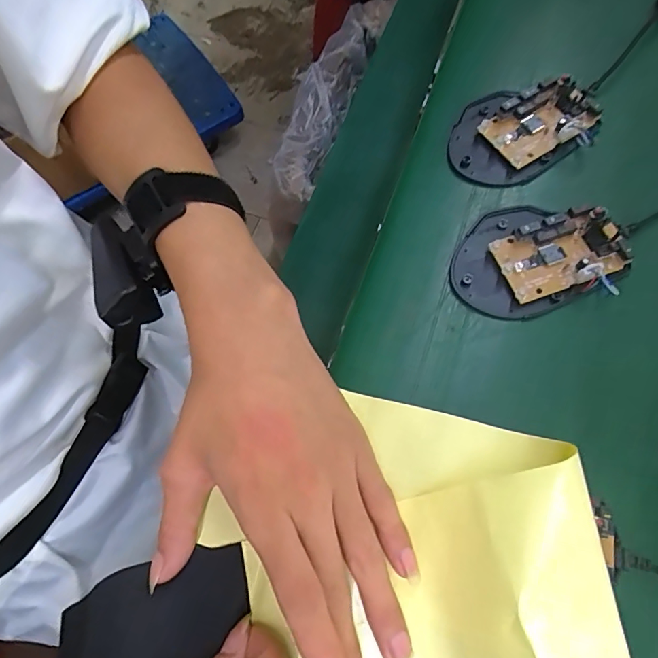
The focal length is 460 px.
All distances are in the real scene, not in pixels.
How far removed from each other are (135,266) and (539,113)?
11.05 inches

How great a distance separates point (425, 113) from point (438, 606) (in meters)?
0.322

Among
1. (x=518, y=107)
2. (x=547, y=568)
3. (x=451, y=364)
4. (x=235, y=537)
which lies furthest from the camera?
(x=518, y=107)

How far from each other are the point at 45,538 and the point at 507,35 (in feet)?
2.041

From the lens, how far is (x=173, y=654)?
0.762 ft

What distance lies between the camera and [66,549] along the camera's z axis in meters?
0.343

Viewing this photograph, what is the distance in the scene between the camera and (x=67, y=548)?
0.344 meters

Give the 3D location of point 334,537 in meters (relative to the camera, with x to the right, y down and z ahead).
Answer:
(0.002, 0.096, 0.212)

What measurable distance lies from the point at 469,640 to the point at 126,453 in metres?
0.267

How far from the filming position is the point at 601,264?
10.63 inches

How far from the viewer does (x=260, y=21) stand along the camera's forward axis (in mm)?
1575

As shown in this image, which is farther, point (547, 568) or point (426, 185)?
point (426, 185)

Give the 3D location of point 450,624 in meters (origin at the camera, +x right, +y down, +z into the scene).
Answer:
(0.056, 0.136, 0.211)

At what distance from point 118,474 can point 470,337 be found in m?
0.281

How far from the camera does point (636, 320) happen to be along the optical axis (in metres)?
0.276

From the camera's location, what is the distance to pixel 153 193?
0.248 metres

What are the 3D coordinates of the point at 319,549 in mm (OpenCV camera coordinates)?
(-4, 100, 208)

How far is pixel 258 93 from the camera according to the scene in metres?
1.379

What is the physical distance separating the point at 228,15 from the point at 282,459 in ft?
6.135

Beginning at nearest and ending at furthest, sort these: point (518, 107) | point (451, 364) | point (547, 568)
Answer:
point (547, 568), point (451, 364), point (518, 107)

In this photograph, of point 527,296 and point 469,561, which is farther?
point 527,296

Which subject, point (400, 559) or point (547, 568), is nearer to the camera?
point (547, 568)

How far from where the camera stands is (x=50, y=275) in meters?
0.305
